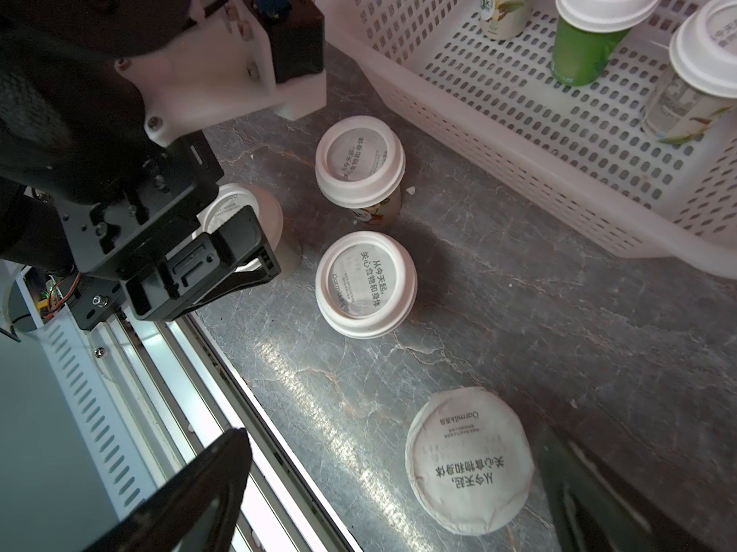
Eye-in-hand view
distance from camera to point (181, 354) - 0.322 m
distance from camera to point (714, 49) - 0.179 m
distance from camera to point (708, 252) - 0.141 m
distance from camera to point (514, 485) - 0.169 m
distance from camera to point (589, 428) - 0.220 m
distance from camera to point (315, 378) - 0.281 m
